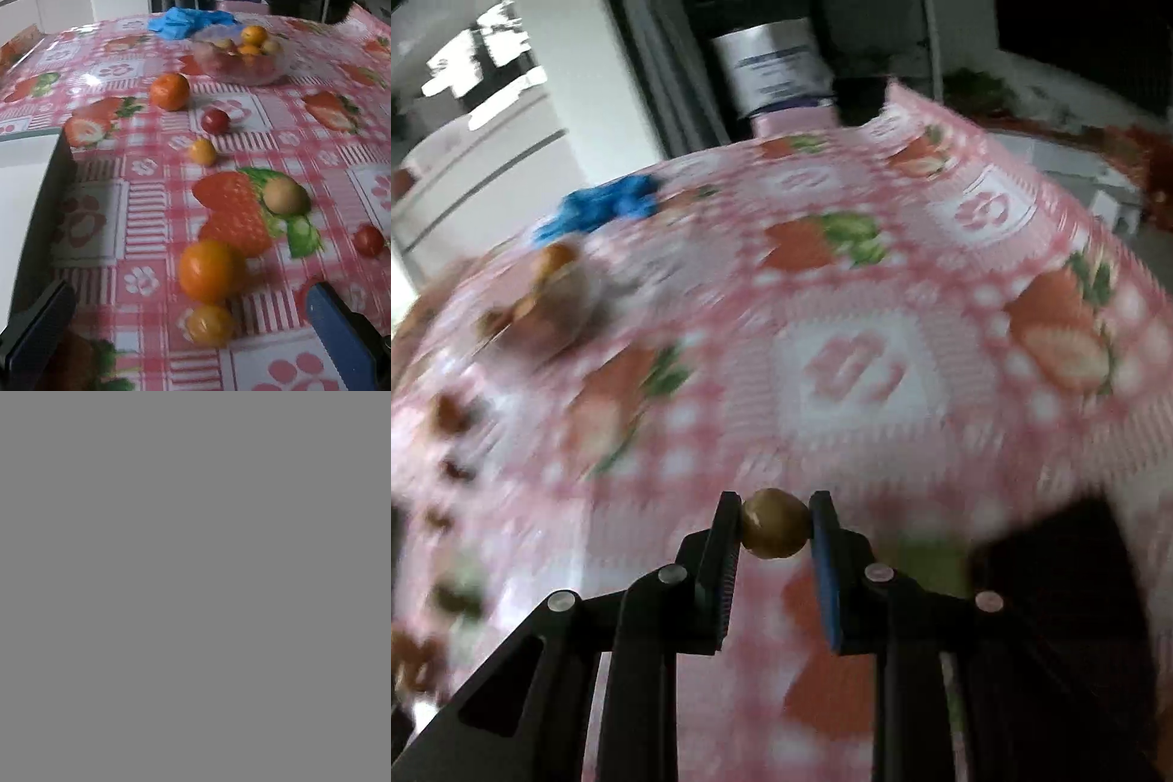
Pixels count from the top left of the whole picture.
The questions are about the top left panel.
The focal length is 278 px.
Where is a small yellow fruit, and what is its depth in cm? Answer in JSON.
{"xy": [209, 326], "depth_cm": 12.6}
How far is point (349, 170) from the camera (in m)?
0.214
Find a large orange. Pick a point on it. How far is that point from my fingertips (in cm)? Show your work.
Where the fingertips would meet: at (189, 274), depth ≈ 13.1 cm
Large orange: at (209, 271), depth ≈ 13.0 cm
Ahead = object depth − fingertip depth = 13.0 − 13.1 = -0.1 cm
Right of the fingertips ≈ 1.0 cm
Down from the fingertips ≈ -0.2 cm
Straight-line distance = √(ahead² + right² + down²) = √((-0.1)² + 1.0² + (-0.2)²) = 1.0 cm
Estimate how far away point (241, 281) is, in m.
0.135
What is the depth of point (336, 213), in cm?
18.7
